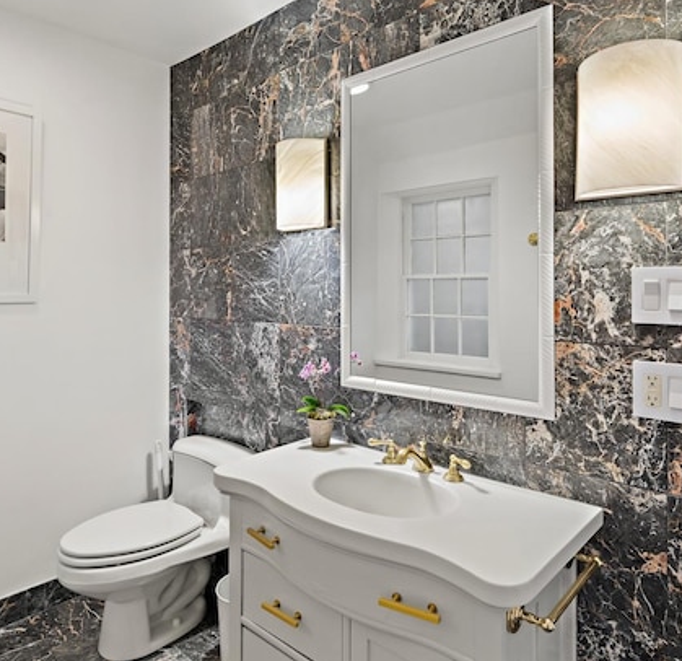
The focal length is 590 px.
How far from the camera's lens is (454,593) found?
113cm

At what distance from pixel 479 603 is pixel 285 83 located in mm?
1921

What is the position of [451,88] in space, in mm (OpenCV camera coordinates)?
(320, -693, 1757)

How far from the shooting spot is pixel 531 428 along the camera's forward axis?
156 cm

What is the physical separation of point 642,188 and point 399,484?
38.3 inches

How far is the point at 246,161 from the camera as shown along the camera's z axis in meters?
2.47

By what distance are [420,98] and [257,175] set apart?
83 cm

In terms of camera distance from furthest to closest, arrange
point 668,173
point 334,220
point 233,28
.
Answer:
point 233,28 > point 334,220 > point 668,173

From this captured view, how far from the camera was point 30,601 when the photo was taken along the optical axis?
2.37 m

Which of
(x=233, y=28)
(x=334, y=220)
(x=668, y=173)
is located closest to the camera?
(x=668, y=173)

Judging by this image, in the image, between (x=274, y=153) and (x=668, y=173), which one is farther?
(x=274, y=153)

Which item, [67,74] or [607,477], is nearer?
[607,477]

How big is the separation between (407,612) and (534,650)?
0.30 meters

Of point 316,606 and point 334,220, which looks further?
point 334,220

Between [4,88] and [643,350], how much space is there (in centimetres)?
242

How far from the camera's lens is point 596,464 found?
1432 mm

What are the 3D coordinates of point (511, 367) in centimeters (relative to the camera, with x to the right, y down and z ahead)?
(46, 10, 160)

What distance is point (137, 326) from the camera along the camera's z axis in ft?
9.05

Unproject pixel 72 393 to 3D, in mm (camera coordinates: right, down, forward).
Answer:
(-1153, 273, 2539)

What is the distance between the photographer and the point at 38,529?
7.93 ft

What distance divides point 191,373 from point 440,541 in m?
1.80

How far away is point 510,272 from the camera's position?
161 cm

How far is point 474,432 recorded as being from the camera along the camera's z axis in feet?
5.50
